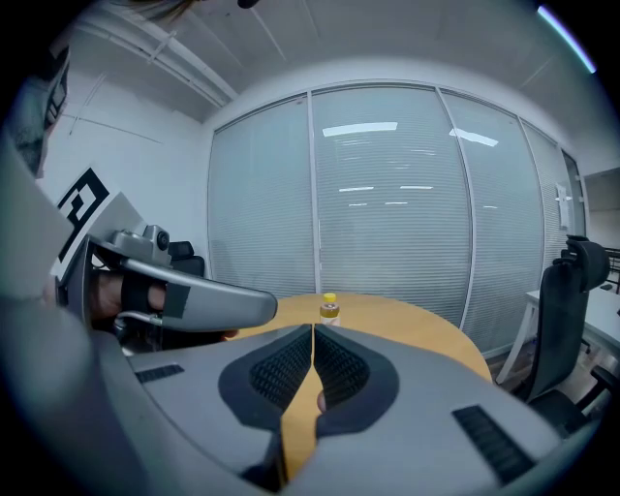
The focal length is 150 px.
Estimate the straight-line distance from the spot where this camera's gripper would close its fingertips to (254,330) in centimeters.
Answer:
55.6

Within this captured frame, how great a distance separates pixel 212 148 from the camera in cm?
116.6

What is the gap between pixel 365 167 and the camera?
847mm

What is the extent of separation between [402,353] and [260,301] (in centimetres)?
8.9

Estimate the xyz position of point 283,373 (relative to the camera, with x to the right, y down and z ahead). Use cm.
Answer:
(-1.7, 7.1, 7.0)

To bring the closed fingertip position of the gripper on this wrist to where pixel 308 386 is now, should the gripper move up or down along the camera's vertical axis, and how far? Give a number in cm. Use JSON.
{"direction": "down", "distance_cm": 28.5}

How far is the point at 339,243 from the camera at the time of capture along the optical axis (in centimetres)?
94.3

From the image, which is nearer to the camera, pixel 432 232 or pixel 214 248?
pixel 432 232

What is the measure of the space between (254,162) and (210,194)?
1.835ft

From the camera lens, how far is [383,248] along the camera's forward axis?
0.87 meters

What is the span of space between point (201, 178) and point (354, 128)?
1.49 m

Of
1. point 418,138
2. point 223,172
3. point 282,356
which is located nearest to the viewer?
point 282,356

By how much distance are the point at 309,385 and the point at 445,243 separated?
3.454ft

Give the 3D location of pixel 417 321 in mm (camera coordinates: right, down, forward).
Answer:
(455, 303, 524)

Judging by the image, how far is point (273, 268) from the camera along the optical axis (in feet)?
3.54

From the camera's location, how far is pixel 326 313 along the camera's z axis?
0.46m

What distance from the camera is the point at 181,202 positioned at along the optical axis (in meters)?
1.13

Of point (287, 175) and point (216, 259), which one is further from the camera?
point (216, 259)

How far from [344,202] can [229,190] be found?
99.3cm

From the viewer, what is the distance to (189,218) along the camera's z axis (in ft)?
3.92

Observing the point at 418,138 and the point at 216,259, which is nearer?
the point at 418,138

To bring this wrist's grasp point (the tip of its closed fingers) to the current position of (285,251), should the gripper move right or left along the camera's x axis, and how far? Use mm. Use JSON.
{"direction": "left", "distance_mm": 188}

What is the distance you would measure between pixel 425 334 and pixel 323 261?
2.314 feet

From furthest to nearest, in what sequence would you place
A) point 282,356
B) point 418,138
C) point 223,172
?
1. point 223,172
2. point 418,138
3. point 282,356

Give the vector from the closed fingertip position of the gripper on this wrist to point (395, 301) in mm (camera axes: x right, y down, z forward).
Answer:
(479, 232, 637)

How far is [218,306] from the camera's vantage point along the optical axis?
0.233ft

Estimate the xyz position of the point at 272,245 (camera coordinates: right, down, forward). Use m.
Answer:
(-0.295, -0.044, 1.065)
